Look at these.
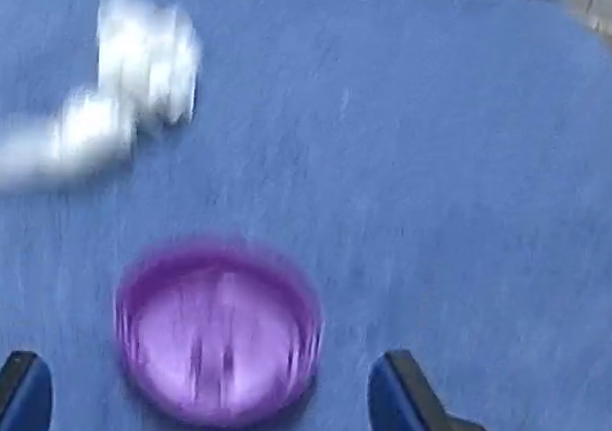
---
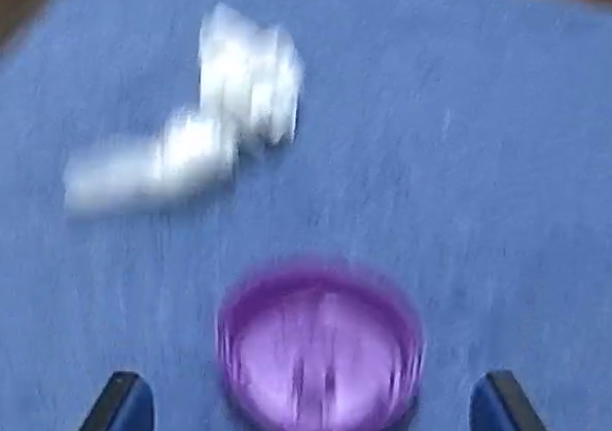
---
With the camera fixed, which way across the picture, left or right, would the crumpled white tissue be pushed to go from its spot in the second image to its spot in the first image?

left

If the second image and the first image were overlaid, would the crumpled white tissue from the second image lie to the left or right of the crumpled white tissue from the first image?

right

